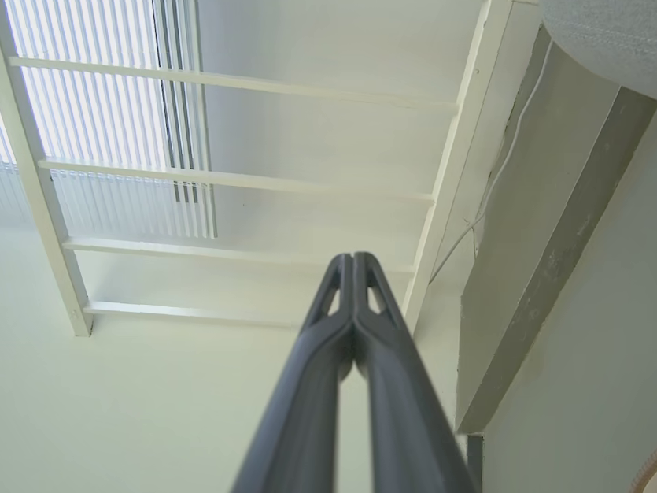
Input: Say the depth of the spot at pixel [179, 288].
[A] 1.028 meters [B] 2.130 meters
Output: [A]
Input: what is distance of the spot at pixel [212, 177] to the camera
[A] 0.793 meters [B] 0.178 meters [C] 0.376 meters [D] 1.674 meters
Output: [A]
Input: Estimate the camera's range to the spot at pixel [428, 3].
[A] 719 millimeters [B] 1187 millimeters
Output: [A]
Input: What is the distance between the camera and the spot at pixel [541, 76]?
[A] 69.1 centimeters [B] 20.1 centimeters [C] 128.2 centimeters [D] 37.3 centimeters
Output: [A]
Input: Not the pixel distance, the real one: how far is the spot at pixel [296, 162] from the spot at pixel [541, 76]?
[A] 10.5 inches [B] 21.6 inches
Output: [B]
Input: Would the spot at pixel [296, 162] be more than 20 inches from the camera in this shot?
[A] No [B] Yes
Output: [B]
